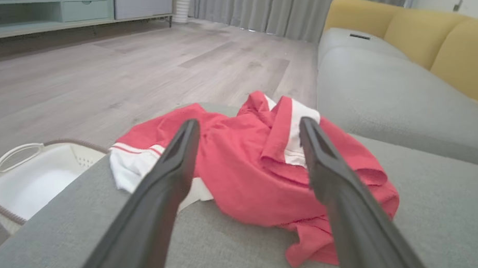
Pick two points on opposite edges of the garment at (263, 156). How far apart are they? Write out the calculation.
Actual size ≈ 14.9 cm
Opposite edges: (235, 219), (290, 98)
Size in pixels = sqrt((290 - 235)^2 + (219 - 98)^2) = 133 px
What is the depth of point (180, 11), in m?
3.247
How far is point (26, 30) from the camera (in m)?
1.450
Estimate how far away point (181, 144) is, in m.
0.090
